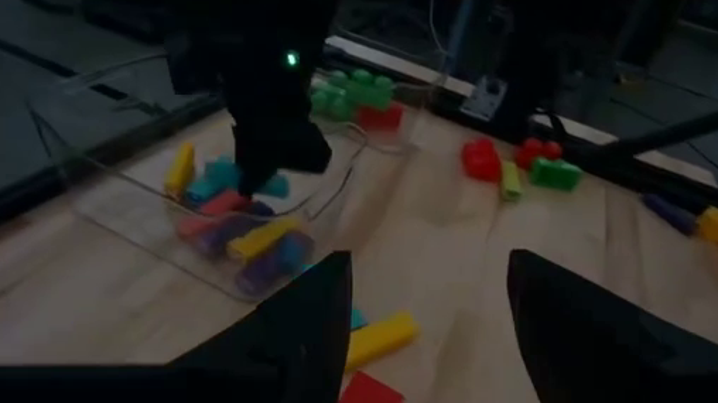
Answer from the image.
Query: Relative to the camera, is the spot at pixel (x=475, y=160) nearer than the spot at pixel (x=297, y=61)? Format: JSON
Result: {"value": false}
Query: Relative to the camera, is the spot at pixel (x=441, y=392) nearer than the spot at pixel (x=338, y=334)? Format: JSON
Result: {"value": false}
Query: Relative to the camera, is the spot at pixel (x=175, y=120) nearer than the spot at pixel (x=680, y=89)? Format: JSON
Result: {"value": true}
Query: In this picture, how far from the camera is the spot at pixel (x=92, y=277), in inches? Format: JSON
Result: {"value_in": 15.2}
